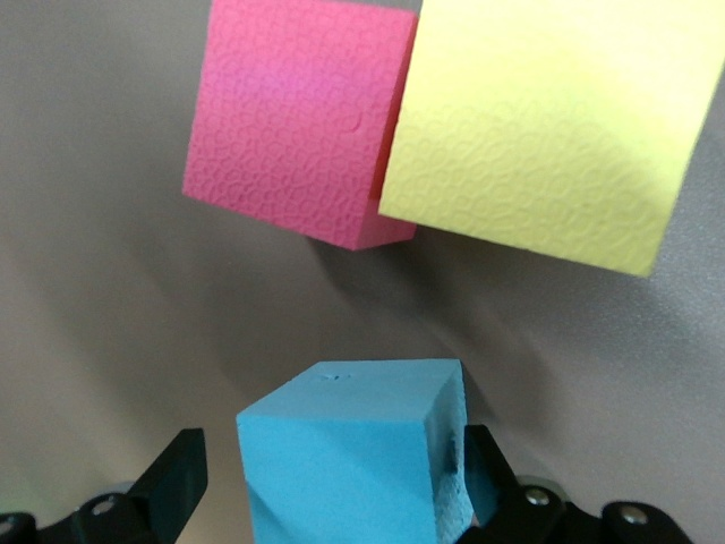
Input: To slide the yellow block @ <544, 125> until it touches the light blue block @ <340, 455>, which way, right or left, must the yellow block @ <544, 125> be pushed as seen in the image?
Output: left
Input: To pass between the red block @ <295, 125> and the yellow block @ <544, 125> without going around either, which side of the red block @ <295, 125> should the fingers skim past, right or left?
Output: right
